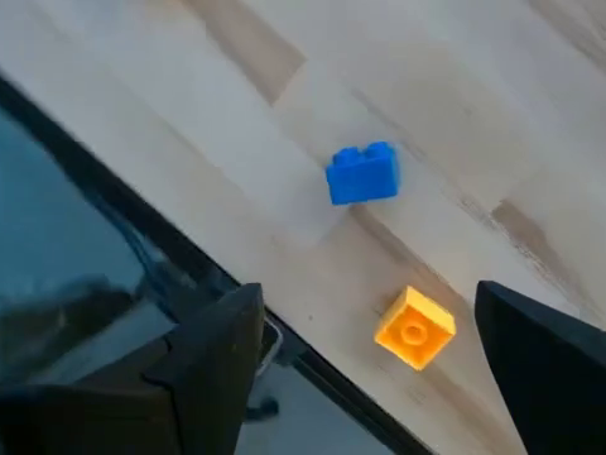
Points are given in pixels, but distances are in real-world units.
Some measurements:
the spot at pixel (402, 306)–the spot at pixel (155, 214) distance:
6.4 inches.
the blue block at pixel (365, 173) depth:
7.4 inches.
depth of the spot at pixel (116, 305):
11.7 inches.
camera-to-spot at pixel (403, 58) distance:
7.8 inches.
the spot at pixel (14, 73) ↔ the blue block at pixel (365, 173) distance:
9.0 inches.
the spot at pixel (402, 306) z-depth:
8.4 inches.
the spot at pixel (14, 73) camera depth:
10.3 inches.
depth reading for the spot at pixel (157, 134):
9.8 inches.
